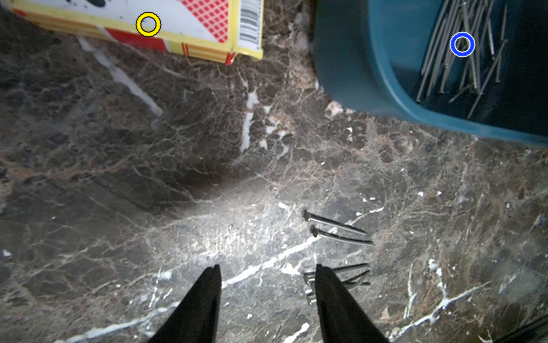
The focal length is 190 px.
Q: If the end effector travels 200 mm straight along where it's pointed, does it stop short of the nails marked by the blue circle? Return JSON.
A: {"value": false}
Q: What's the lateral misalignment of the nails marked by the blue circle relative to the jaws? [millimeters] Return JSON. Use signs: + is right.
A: {"right_mm": 179}
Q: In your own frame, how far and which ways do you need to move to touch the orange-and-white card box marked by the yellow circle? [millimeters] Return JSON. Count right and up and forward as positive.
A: {"right_mm": -57, "up_mm": 103, "forward_mm": 48}
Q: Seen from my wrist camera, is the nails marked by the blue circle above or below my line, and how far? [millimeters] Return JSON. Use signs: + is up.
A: {"up_mm": 102}
